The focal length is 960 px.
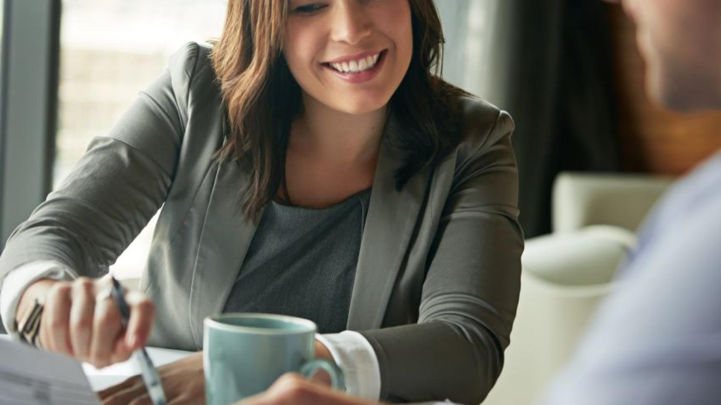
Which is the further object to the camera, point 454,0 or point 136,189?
point 454,0

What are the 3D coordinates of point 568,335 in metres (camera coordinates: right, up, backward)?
(0.55, -0.35, -2.53)

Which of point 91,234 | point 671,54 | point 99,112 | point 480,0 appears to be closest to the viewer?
point 671,54

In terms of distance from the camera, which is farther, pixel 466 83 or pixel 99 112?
pixel 466 83

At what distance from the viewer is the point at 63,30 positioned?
252 centimetres

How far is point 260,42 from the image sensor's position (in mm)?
1537

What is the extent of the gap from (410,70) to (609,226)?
2.34m

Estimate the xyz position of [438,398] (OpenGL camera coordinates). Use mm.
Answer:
(93, -234, -1140)

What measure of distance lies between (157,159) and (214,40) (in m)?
0.30

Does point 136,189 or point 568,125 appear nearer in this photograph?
point 136,189

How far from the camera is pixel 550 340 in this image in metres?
2.56

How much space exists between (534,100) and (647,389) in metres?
3.98

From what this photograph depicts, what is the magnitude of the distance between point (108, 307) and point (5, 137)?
172 cm

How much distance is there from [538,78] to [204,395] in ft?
11.8

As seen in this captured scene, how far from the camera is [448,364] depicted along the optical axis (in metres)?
1.16

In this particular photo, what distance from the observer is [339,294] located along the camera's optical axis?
58.0 inches

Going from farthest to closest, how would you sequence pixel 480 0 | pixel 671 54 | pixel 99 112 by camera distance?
pixel 480 0 → pixel 99 112 → pixel 671 54

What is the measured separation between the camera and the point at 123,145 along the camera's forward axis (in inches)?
57.6

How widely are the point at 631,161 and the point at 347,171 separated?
3405 mm

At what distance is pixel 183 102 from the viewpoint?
155 centimetres

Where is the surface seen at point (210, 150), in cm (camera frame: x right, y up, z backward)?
(-23, 8, -152)

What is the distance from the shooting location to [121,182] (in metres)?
1.43

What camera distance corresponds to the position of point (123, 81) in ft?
9.98
